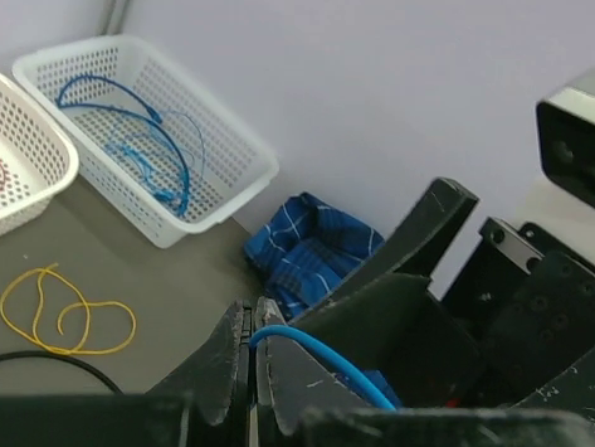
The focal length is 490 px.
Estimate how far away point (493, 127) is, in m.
0.60
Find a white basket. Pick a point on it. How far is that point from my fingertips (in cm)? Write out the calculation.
Where the fingertips would meet: pixel (253, 311), depth ≈ 14.9 cm
White basket: pixel (239, 164), depth ≈ 82.6 cm
Ahead = object depth - fingertip depth = 82.6 - 14.9 = 67.7 cm
Right of the fingertips ≈ -1.9 cm
Down from the fingertips ≈ -15.9 cm
Total distance = √(ahead² + right² + down²) = √(67.7² + (-1.9)² + (-15.9)²) = 69.6 cm
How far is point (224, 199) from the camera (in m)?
0.84
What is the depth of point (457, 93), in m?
0.61
